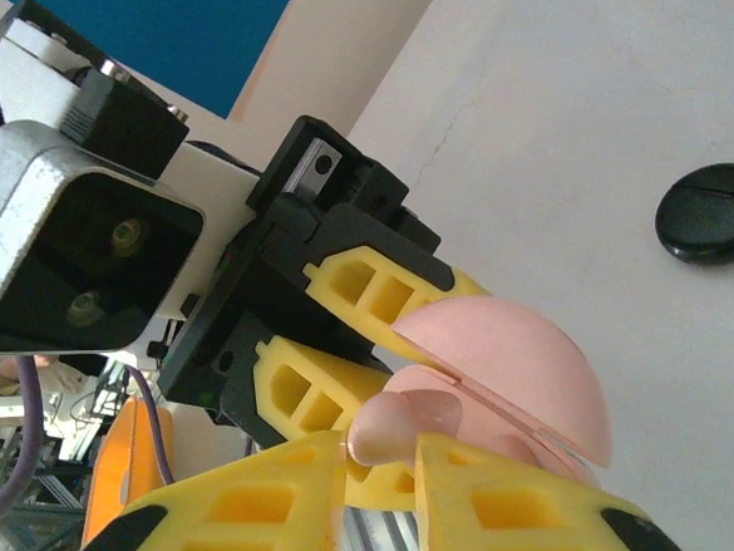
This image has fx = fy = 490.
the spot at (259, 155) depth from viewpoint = 0.676 metres
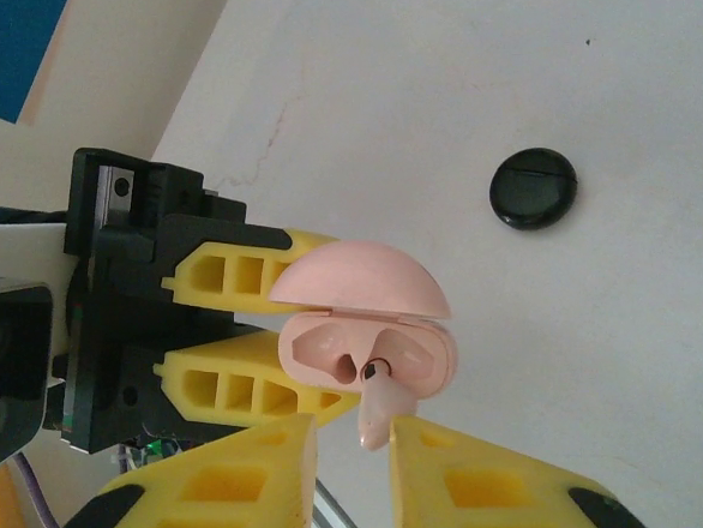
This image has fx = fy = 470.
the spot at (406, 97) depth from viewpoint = 0.366 metres
